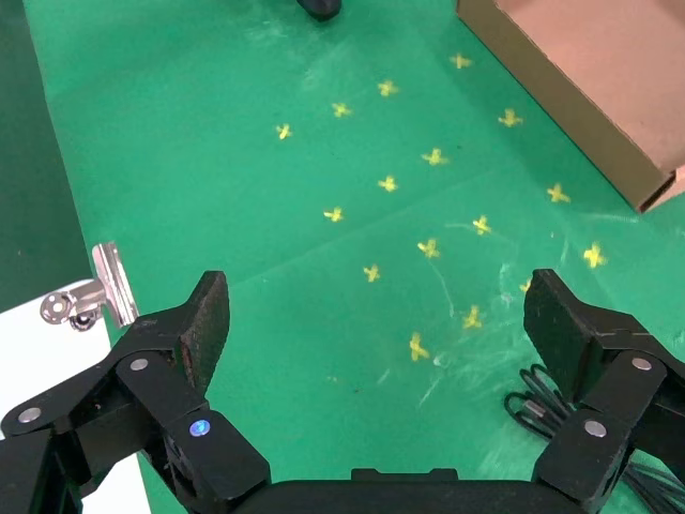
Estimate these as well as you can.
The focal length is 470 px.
nearer item, pixel column 315, row 100 vs the box @ column 579, row 130: The box @ column 579, row 130
sensor-to-pixel column 315, row 208 distance: 37.1 cm
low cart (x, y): Not in this picture
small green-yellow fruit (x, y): Not in frame
pixel column 194, row 175 depth: 38.9 cm
